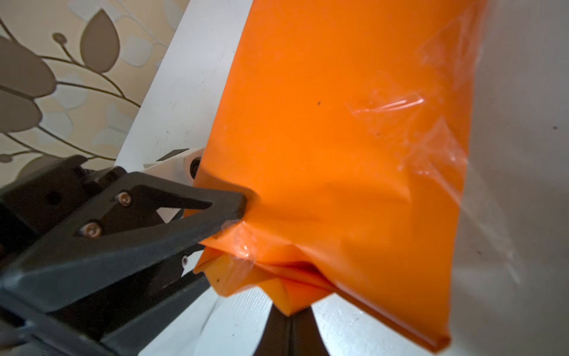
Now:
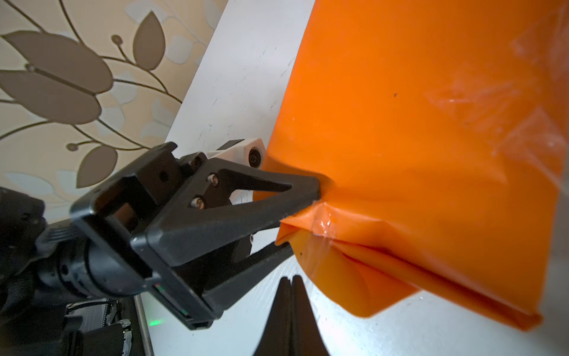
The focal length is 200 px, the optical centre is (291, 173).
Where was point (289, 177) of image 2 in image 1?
[213, 191]
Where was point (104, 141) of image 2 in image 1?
[46, 151]
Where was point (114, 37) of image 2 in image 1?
[55, 36]
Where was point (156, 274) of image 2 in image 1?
[29, 322]
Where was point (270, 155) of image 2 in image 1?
[203, 167]
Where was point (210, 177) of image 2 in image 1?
[118, 196]
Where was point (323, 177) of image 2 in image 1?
[250, 193]
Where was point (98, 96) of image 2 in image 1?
[37, 100]
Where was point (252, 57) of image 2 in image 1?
[210, 61]
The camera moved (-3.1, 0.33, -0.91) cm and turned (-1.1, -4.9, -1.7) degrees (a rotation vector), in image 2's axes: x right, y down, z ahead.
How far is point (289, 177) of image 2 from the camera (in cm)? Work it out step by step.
Same point in image 1: (213, 191)
Lens distortion: small
Without the rotation = (213, 191) rotated by (1.1, 4.9, 1.7) degrees = (232, 185)
Disparity in x = 232 − 289 = -57 px
Pixels from centre = 232 − 291 = -59 px
Depth = (focal length × move right − pixels from centre × move ahead) / disparity = (200 × (-3.1) − (-59) × (-0.91)) / (-57) = (-620 − 53.69) / (-57) = -673.69 / (-57) = 11.8 cm
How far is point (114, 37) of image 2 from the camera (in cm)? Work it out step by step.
Same point in image 1: (55, 36)
Lens distortion: small, but non-square pixels can throw off triangulation
Depth ≈ 40.5 cm
